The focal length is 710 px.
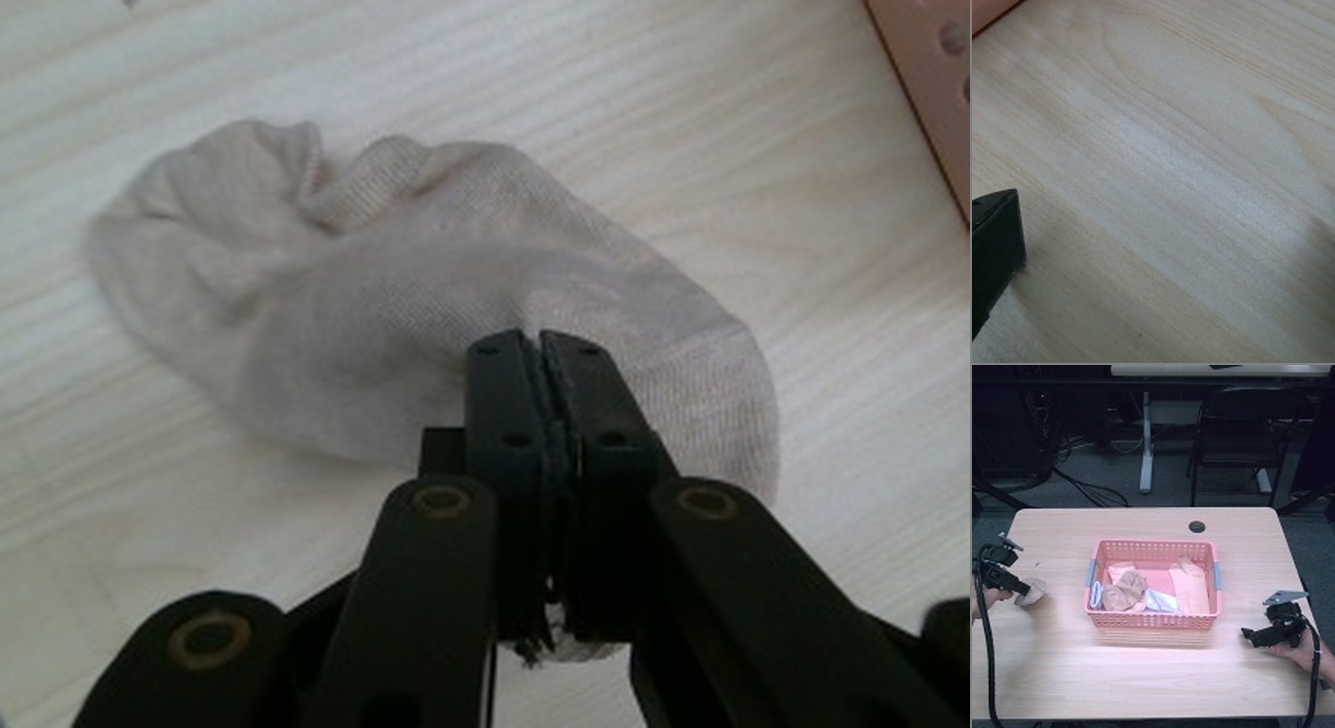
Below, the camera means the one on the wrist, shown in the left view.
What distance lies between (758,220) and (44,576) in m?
0.208

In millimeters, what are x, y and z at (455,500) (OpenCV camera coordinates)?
(-3, 14, 75)

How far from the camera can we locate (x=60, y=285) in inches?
6.87

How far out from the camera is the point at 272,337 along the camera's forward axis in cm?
17.1

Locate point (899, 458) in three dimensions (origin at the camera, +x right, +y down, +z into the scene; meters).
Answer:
(0.117, 0.027, 0.202)

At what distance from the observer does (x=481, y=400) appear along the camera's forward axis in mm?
92

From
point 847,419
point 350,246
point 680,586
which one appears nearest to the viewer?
point 680,586

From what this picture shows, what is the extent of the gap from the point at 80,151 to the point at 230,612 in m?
0.159

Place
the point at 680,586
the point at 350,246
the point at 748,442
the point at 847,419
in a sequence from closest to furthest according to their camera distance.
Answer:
the point at 680,586 < the point at 748,442 < the point at 350,246 < the point at 847,419

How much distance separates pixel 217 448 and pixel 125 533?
0.031 meters

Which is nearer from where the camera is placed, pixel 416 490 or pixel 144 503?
pixel 416 490

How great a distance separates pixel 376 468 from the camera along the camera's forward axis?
183mm

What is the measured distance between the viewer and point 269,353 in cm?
17.1

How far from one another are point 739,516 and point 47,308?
0.172 m

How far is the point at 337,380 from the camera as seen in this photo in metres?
0.163

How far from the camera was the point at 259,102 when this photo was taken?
18.1cm

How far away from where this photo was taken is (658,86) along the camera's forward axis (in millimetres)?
194

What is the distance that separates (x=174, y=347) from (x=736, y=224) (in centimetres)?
15.2

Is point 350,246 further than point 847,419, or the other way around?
point 847,419

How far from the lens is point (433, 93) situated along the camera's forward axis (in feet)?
0.611

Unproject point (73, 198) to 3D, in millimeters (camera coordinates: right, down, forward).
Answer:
(-104, -42, 175)

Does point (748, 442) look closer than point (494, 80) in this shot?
Yes

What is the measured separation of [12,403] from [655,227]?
17.2cm
